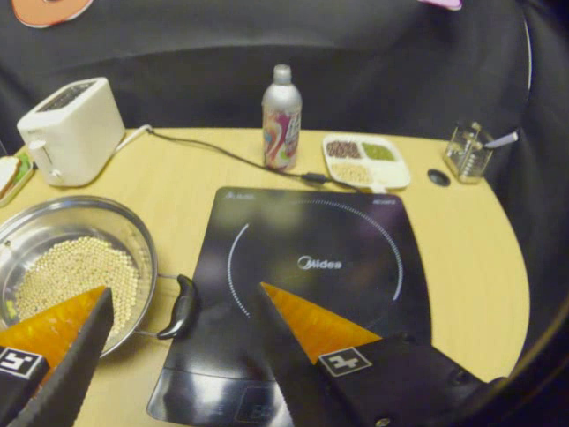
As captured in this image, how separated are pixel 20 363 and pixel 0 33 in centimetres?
93.7

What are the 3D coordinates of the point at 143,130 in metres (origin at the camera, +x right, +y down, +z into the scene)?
(-0.322, -0.222, 0.579)

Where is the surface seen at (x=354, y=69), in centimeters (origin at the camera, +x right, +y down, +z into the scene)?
(20.4, -37.5, 60.2)

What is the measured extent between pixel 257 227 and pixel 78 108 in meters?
0.373

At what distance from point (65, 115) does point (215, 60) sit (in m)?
0.386

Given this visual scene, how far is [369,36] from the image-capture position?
53.5cm

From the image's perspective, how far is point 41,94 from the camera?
1.692 feet

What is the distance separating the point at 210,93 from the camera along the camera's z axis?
24.85 inches

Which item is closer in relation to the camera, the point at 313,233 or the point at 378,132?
the point at 313,233

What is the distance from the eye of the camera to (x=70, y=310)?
9.6 cm

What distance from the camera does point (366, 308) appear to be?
282mm

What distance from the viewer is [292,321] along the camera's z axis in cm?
12.4

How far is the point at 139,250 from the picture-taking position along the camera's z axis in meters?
0.301

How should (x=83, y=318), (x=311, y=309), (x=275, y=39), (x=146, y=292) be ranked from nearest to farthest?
(x=83, y=318)
(x=311, y=309)
(x=146, y=292)
(x=275, y=39)

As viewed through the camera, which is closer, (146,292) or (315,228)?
(146,292)

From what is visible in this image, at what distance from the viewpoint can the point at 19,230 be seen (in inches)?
10.84

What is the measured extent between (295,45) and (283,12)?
93mm

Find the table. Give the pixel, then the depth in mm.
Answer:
(159, 185), 462 mm

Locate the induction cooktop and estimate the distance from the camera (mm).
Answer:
[317,273], 315 mm
